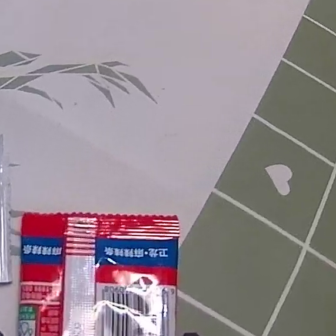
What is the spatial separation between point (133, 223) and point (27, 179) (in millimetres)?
53

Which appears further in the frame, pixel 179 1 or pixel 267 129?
pixel 179 1

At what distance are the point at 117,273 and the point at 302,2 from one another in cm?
21.4

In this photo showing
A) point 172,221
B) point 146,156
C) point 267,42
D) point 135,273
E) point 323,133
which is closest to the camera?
point 135,273

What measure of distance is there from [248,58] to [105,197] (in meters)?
0.112

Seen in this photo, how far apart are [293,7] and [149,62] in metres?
0.111

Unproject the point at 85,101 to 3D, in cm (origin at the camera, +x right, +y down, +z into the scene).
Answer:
(-3.7, -3.1, 20.2)

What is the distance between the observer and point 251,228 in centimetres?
18.7

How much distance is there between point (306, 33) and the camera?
251 mm

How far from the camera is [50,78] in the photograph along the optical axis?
0.205 metres

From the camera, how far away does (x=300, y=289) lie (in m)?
0.178

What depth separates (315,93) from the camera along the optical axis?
0.229m

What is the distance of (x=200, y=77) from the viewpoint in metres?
0.219

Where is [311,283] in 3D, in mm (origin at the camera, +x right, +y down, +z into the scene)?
(63, 47, 181)

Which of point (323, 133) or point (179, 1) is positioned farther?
point (179, 1)

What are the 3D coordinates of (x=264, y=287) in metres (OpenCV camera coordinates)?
(0.041, 0.048, 0.176)

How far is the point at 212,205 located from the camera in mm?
189

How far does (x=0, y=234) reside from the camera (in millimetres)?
166

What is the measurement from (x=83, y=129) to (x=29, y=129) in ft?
0.080

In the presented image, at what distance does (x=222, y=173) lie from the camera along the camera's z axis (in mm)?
197

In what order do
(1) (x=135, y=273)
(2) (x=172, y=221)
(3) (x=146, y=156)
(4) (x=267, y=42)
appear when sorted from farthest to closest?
(4) (x=267, y=42)
(3) (x=146, y=156)
(2) (x=172, y=221)
(1) (x=135, y=273)

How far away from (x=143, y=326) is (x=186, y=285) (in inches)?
1.36

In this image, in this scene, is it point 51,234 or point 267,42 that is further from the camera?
point 267,42
